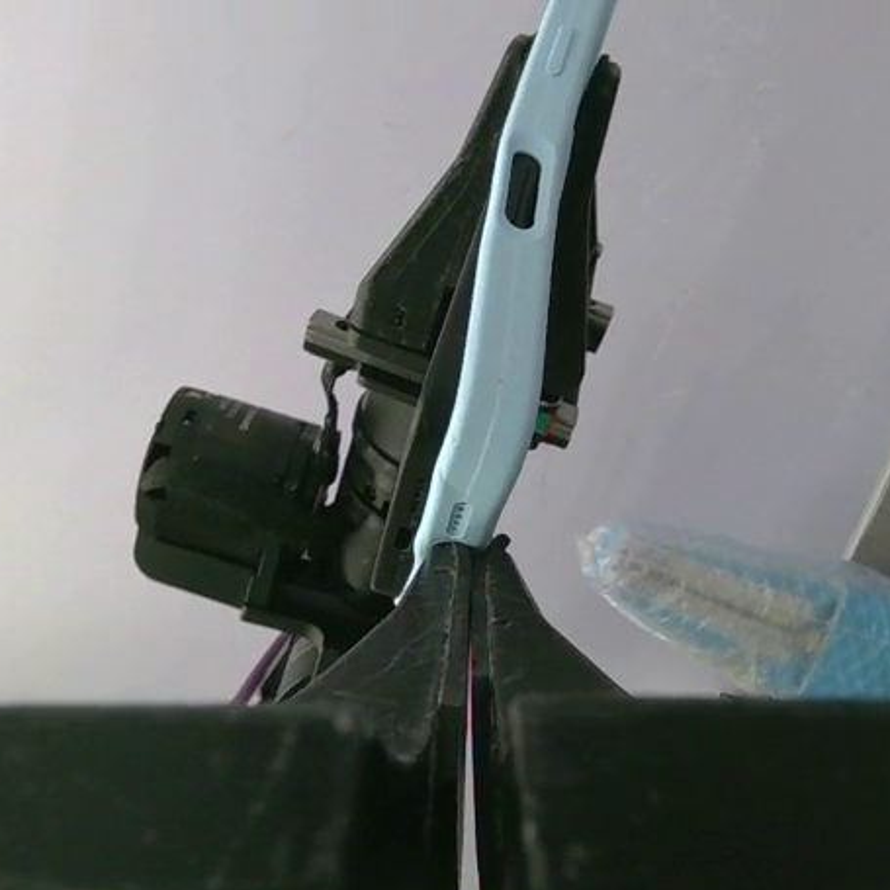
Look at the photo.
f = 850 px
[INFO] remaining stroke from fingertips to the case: 27 mm.
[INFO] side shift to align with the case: Right: 5 mm.
